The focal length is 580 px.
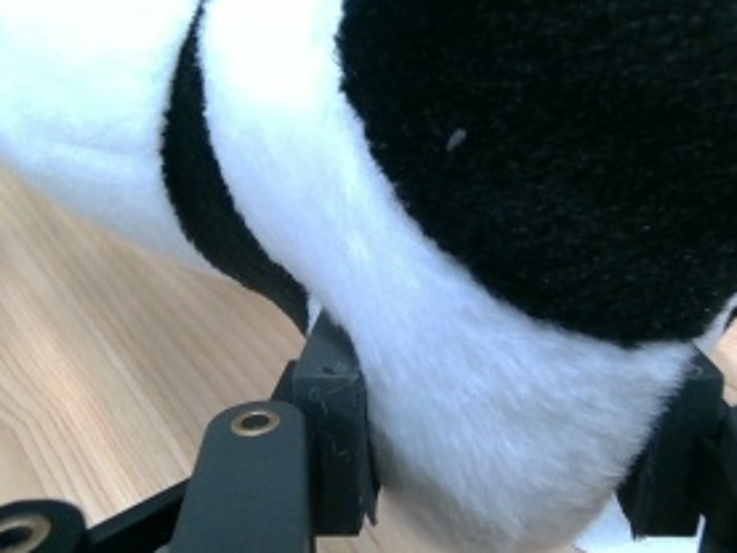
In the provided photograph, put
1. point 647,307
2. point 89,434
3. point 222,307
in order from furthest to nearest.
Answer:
point 222,307
point 89,434
point 647,307

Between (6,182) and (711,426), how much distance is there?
352mm

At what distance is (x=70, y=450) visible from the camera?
0.223 m

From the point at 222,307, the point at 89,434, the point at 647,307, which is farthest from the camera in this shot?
the point at 222,307

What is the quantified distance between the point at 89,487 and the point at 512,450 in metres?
0.185

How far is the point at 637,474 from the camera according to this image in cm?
7.5

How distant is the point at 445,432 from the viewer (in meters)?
0.094

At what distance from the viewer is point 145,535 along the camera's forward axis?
6.6cm

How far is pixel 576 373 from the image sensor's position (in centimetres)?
8.0

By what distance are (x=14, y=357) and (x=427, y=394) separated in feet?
0.737

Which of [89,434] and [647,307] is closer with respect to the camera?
[647,307]

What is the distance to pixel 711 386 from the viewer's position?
2.72 inches

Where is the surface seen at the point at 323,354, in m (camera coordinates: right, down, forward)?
(-0.006, 0.011, 0.080)

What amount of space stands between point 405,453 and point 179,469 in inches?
6.06

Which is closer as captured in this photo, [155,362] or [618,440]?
[618,440]

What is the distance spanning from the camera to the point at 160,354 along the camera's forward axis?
243mm

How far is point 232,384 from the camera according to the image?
0.229 metres

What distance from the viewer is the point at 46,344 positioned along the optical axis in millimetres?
255

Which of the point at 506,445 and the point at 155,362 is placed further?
the point at 155,362

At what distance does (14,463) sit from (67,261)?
0.096 meters

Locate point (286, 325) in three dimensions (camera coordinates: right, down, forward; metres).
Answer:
(-0.033, 0.020, 0.241)

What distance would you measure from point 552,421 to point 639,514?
1.8cm

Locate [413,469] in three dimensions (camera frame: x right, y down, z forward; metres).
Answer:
(0.007, 0.028, 0.084)
